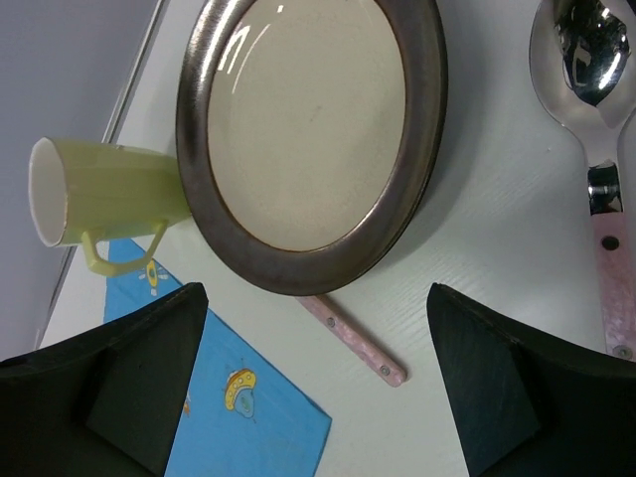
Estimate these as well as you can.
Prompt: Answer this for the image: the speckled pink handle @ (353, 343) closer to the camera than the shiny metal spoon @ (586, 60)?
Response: No

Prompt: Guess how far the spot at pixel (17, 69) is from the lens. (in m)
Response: Around 0.371 metres

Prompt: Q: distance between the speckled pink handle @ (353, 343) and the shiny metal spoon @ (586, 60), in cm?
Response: Around 19.0 centimetres

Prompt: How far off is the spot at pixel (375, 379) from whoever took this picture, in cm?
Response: Around 25.3 centimetres

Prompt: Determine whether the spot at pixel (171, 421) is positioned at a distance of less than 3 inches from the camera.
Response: No

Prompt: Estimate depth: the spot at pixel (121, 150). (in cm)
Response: Around 31.0 centimetres

